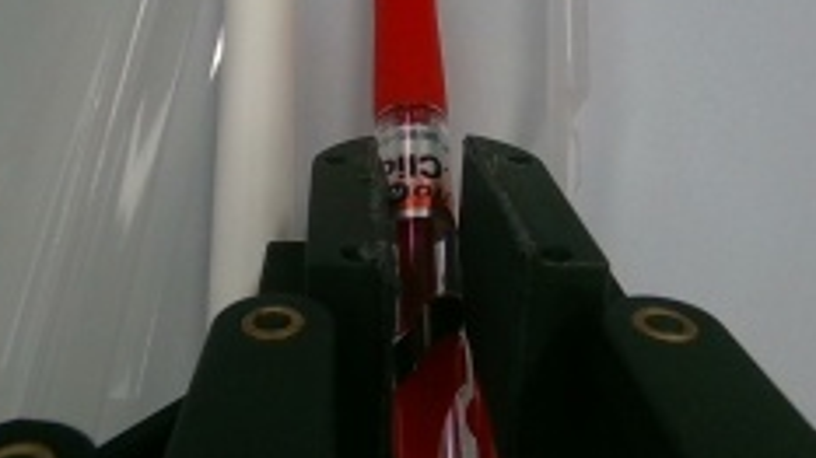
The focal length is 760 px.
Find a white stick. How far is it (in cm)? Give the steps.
Pixel: (253, 145)
Edges: (222, 75), (292, 79)
Size in pixels = √((292 − 222)² + (79 − 75)²) = 70 px
True size ≈ 1.2 cm
Depth = focal length × true size / size in pixels = 760 × 1.2 / 70 = 13.0 cm
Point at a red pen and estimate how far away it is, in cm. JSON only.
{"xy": [439, 403], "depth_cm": 8.6}
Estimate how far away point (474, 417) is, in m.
0.09
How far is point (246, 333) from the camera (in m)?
0.07
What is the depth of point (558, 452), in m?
0.08
